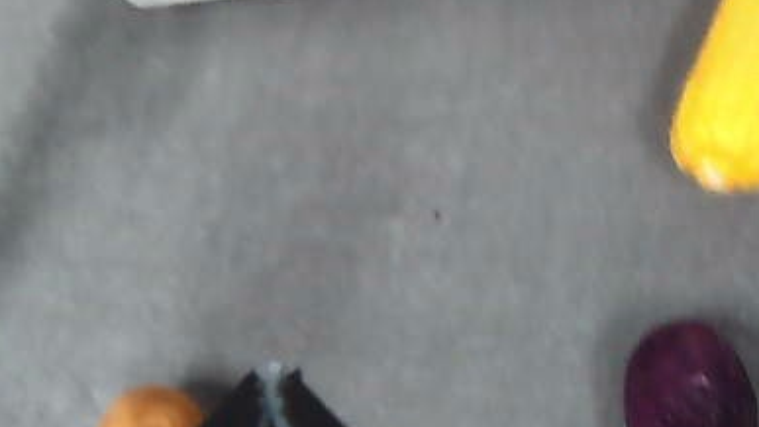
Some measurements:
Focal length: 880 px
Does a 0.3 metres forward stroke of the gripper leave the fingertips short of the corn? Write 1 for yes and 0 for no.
0

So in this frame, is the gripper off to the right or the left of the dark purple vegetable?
Left.

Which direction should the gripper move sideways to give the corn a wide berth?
Left.

